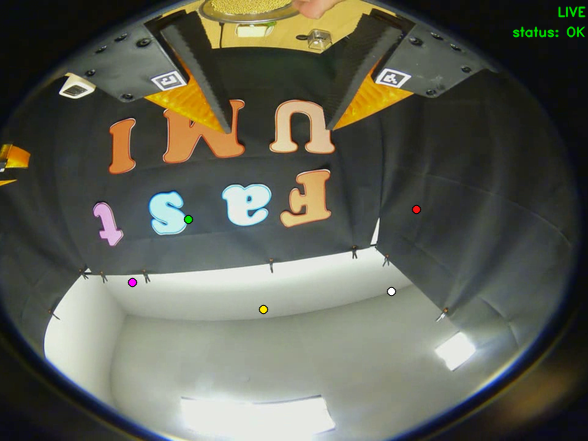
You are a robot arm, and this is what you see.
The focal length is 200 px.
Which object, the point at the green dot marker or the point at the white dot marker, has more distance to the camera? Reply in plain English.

In this photo, of the point at the green dot marker and the point at the white dot marker, the more distant one is the point at the white dot marker.

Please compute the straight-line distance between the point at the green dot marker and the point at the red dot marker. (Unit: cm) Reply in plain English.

The distance of the point at the green dot marker from the point at the red dot marker is about 108 centimetres.

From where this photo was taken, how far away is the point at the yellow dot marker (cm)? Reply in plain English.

The range from the camera to the point at the yellow dot marker is 195 centimetres.

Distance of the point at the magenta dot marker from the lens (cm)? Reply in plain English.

The camera sees the point at the magenta dot marker at a depth of 134 centimetres.

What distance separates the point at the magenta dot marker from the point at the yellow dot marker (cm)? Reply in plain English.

Going straight from the point at the magenta dot marker to the point at the yellow dot marker covers 147 centimetres.

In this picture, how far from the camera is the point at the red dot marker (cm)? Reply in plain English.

In this image, the depth of the point at the red dot marker is roughly 86 centimetres.

